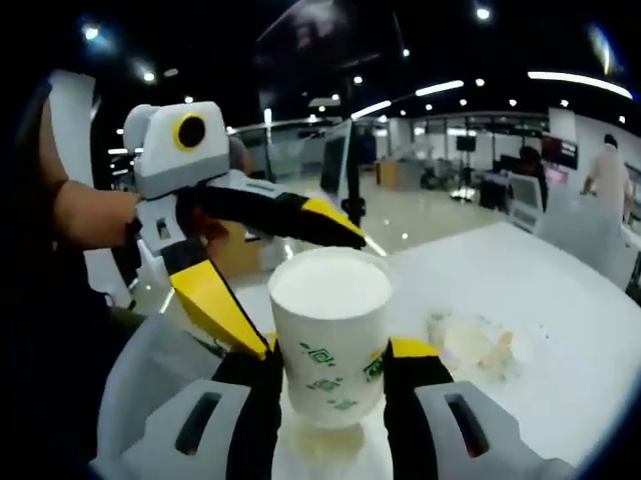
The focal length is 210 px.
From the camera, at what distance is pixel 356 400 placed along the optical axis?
0.09 meters

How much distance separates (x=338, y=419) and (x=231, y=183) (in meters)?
0.18

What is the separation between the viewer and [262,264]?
6.577 feet

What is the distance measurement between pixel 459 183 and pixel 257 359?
232.84 inches

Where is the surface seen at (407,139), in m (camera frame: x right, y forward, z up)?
(2.218, 5.341, 3.014)

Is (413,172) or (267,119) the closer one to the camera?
(413,172)

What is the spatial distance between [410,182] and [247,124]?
16.821 feet

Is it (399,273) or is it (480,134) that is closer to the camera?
(399,273)

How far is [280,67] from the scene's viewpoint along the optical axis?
0.50 metres

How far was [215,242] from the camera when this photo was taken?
172 mm

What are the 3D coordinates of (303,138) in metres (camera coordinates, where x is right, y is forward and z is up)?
(-0.822, 6.001, 3.268)

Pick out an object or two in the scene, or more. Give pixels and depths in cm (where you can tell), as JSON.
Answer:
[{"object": "white bench", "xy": [561, 330]}, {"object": "crumpled pale wrapper", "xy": [472, 345], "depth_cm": 22.2}, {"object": "paper cup", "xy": [333, 335], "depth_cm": 7.0}]

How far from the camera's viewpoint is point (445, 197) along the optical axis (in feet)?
14.73

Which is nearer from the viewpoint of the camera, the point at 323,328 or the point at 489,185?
the point at 323,328

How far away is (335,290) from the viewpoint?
0.08m

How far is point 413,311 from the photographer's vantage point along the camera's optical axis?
1.357 ft

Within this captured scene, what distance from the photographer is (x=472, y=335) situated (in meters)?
0.24

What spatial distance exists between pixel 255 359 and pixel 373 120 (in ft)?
21.43
